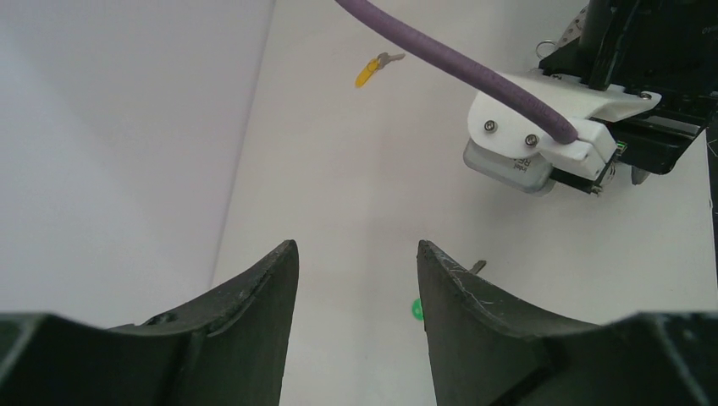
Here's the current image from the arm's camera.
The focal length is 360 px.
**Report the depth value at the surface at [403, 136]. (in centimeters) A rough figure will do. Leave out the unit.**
46

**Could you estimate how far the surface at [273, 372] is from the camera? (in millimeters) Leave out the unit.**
105

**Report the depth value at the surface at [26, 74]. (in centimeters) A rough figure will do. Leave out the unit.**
52

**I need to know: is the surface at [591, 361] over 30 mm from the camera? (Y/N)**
Y

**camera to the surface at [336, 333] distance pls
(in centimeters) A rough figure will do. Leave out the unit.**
45

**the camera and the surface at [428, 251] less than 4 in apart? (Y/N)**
N

